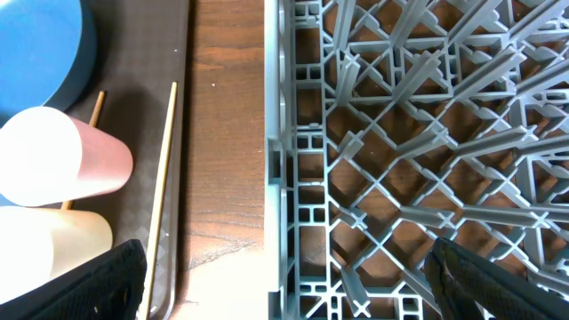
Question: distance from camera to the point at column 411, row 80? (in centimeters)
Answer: About 22.2 centimeters.

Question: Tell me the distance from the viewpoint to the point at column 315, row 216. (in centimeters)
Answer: About 26.2 centimeters.

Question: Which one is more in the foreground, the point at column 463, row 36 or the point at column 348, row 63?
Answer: The point at column 348, row 63.

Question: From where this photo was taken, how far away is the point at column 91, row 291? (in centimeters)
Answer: About 6.9 centimeters.

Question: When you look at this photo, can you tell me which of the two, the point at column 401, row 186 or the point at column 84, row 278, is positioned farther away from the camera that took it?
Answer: The point at column 401, row 186.

